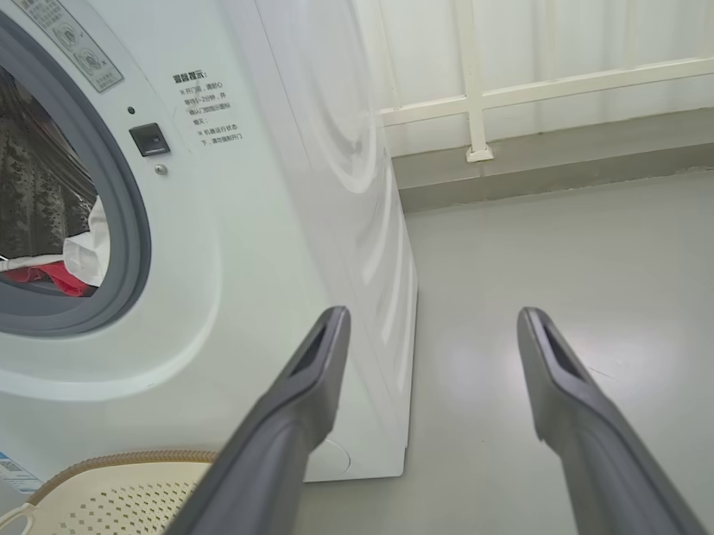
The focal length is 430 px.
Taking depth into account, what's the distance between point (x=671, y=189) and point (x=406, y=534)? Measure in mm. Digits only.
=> 868
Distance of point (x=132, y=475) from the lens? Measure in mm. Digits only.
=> 534
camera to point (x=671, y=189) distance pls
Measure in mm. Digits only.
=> 843
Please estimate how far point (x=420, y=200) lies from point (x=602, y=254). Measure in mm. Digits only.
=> 445
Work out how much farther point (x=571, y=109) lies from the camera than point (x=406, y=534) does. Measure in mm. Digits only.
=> 570
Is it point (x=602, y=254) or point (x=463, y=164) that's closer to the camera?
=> point (x=602, y=254)
